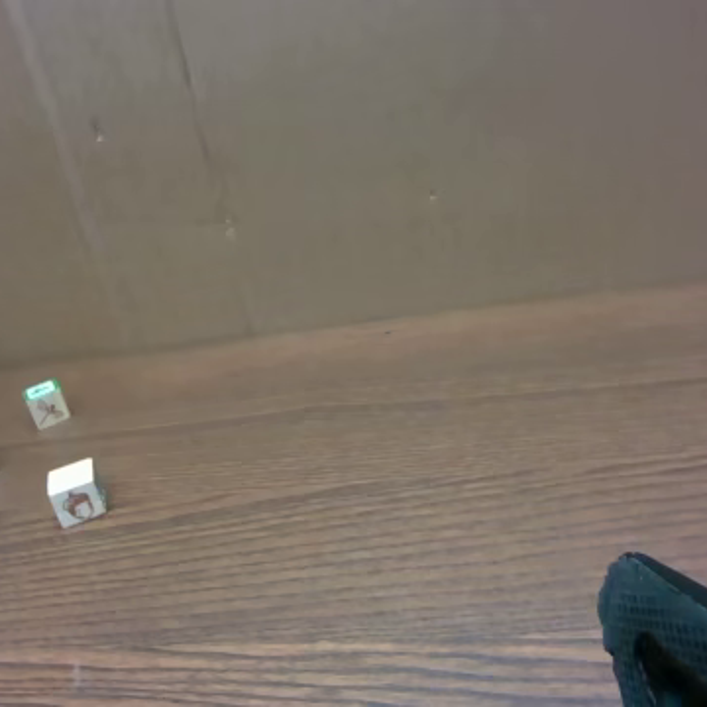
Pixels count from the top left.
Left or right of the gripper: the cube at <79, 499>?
left

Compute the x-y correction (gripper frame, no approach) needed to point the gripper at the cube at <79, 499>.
0.147 meters left / 0.193 meters down

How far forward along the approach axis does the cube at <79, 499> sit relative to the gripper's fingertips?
roughly 0.269 meters

